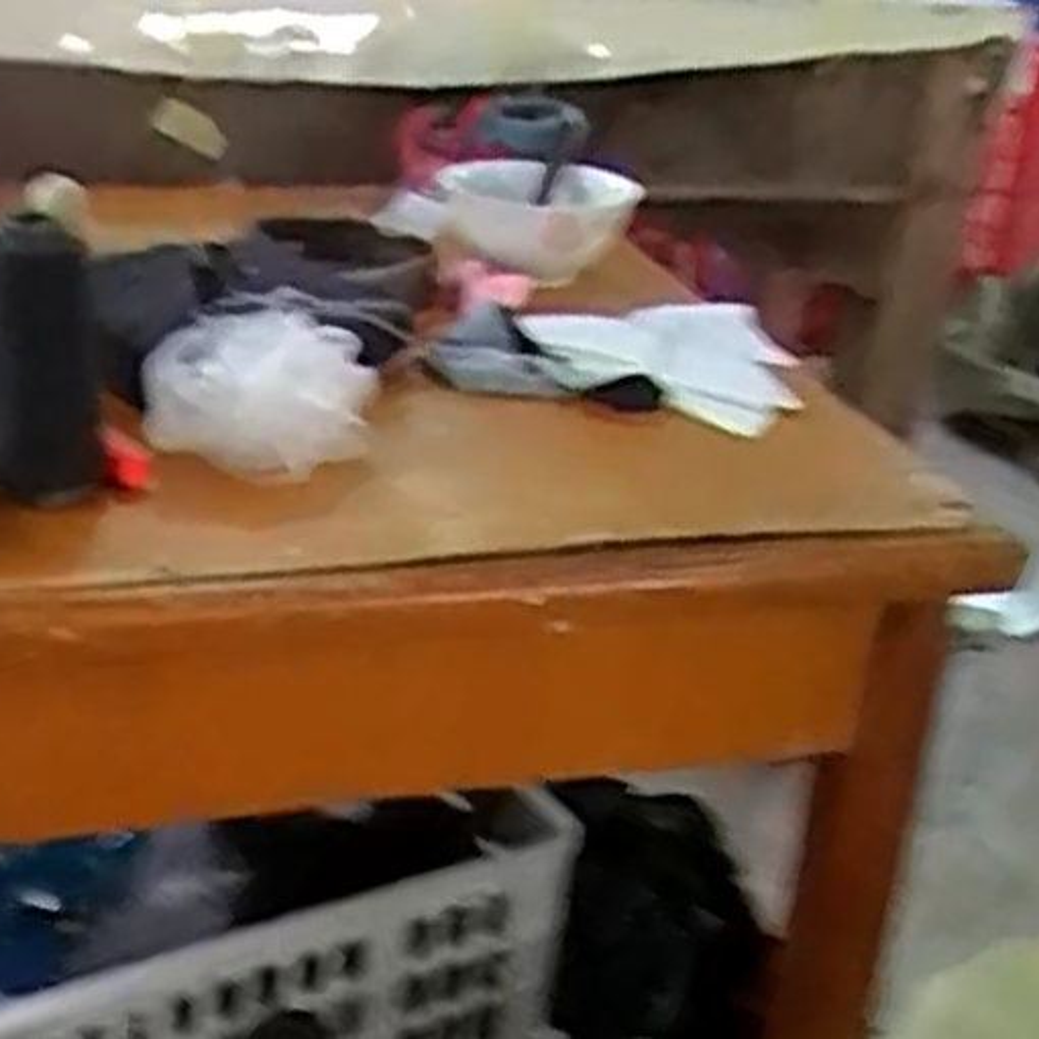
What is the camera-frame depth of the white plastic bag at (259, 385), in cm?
68.3
